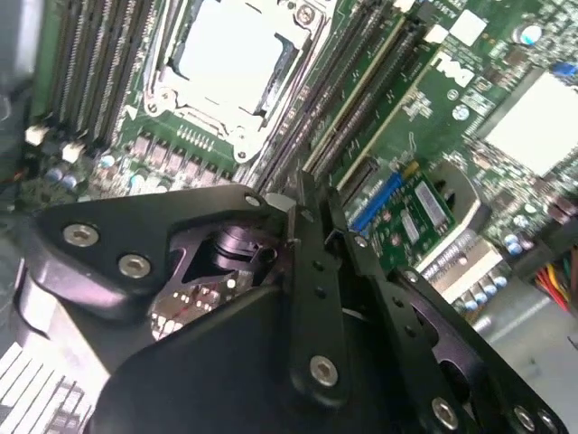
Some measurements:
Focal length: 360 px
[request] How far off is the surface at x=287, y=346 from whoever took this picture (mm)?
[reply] 66 millimeters
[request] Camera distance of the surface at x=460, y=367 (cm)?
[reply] 9.6 centimeters
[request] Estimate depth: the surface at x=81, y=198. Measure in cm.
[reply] 23.5 centimeters
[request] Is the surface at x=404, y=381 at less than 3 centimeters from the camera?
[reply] no
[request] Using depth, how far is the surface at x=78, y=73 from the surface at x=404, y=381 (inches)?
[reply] 8.3 inches
